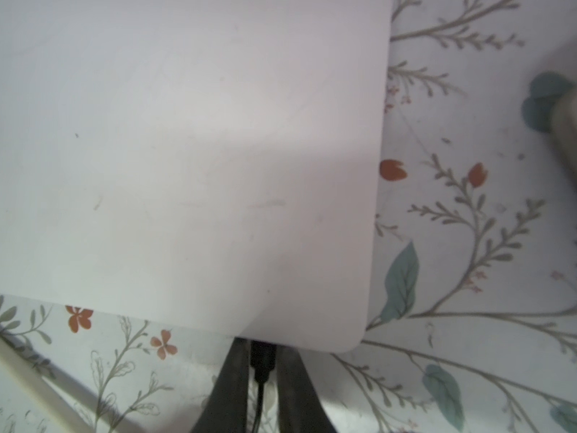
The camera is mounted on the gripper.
how far between the black charger plug at 262,361 and point 518,29
(Unit: mm) Just the number.

142

Depth of the black charger plug at 262,361 from the viewer in mm? Just the number.

95

In this image, is point 540,354 over 200 mm away from the camera? True or false?

false

Report the depth value at point 269,127. (Unit: mm) Just the number.

82

Give the depth of point 390,51 relative to the camera. (Unit: mm) Just the number.

92

Find the distance between point 518,29 and the camera. (Unit: mm) Just the number.

89

